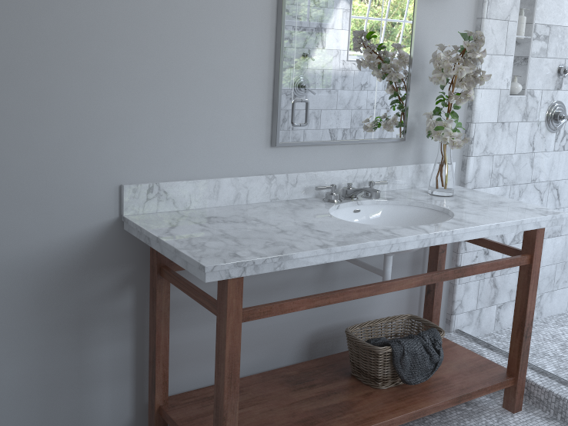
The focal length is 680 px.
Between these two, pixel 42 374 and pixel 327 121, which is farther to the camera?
pixel 327 121

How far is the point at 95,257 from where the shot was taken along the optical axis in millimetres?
2376

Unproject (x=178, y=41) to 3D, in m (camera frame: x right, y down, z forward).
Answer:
(-0.37, -0.60, 2.37)

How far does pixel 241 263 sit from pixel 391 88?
133 centimetres

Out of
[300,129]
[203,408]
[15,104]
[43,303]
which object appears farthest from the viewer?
[300,129]

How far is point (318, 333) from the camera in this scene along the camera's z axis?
3036mm

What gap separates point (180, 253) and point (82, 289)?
560 millimetres

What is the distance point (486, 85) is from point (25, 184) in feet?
15.5

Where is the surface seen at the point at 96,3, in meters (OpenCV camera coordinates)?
(-0.61, -0.68, 2.18)

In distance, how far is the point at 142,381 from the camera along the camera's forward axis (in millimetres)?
2593

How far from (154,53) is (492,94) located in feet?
14.0

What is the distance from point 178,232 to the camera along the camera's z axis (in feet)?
7.23

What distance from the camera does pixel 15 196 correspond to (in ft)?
7.14

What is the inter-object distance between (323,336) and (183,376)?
0.68 meters

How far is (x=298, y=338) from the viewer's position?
298cm

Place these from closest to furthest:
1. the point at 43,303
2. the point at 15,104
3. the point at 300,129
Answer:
the point at 15,104, the point at 43,303, the point at 300,129

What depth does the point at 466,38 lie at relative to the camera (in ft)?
8.86

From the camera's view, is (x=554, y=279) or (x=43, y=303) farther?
(x=554, y=279)

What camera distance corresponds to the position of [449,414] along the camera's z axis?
2.91 metres

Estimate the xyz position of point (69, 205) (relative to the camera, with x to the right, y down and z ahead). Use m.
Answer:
(-0.72, -0.02, 2.28)

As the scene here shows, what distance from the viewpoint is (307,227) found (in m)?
2.35

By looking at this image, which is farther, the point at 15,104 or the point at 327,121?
the point at 327,121

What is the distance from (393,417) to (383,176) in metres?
1.03
